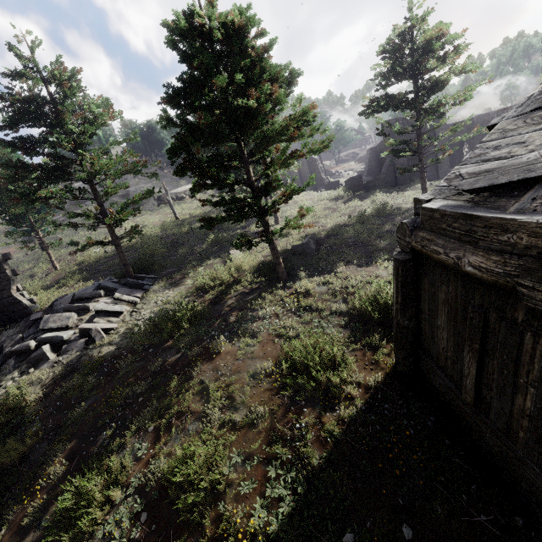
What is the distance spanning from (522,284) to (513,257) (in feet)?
1.03

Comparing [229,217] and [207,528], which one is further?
[229,217]

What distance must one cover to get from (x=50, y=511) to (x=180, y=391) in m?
2.86

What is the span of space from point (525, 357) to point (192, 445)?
5.08m

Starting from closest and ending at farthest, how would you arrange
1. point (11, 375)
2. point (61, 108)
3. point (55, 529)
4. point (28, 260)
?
point (55, 529) → point (11, 375) → point (61, 108) → point (28, 260)

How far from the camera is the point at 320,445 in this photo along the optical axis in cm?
478

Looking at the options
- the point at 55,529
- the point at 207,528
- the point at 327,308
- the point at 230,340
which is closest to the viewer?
the point at 207,528

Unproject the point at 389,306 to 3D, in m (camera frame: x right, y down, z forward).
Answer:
(3.23, 0.96, 7.42)

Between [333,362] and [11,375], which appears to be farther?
[11,375]

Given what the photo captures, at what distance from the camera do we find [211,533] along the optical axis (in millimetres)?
4066

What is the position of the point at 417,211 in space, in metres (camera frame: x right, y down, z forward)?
(2.51, -1.02, 4.63)

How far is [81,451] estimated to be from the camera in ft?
19.5

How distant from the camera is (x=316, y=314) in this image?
27.8 feet

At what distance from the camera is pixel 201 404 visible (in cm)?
618

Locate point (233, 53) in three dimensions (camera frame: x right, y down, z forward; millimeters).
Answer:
(-1121, -6463, 8062)

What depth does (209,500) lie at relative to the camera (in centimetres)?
441

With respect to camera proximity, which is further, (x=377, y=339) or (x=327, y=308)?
(x=327, y=308)

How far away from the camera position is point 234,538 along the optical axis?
13.0ft

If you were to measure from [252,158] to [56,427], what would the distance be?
32.7 feet

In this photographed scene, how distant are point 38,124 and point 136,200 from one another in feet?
15.3

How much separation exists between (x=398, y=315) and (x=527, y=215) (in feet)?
9.80

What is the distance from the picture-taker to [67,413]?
721cm

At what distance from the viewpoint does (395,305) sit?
535cm
